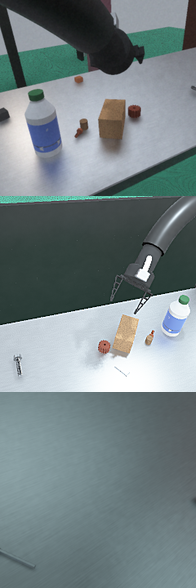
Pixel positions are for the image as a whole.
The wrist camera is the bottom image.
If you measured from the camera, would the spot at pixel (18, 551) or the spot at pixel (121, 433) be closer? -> From the camera's viewpoint, the closer of the spot at pixel (18, 551) and the spot at pixel (121, 433) is the spot at pixel (18, 551).
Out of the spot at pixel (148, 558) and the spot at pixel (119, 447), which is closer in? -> Weighing the spot at pixel (148, 558) against the spot at pixel (119, 447) for camera distance, the nearer is the spot at pixel (148, 558).
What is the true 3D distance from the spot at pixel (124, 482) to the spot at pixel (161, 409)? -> Measured point to point, the spot at pixel (124, 482) and the spot at pixel (161, 409) are 26.0 centimetres apart.
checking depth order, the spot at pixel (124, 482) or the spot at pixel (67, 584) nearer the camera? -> Out of the spot at pixel (124, 482) and the spot at pixel (67, 584), closest to the camera is the spot at pixel (67, 584).
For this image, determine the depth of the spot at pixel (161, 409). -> In this image, the depth of the spot at pixel (161, 409) is roughly 54.1 centimetres.
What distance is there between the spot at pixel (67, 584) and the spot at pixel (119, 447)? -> Measured point to point, the spot at pixel (67, 584) and the spot at pixel (119, 447) are 24.8 centimetres apart.
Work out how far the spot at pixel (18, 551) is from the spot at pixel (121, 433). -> Measured in 3D, the distance from the spot at pixel (18, 551) to the spot at pixel (121, 433) is 28.1 centimetres.
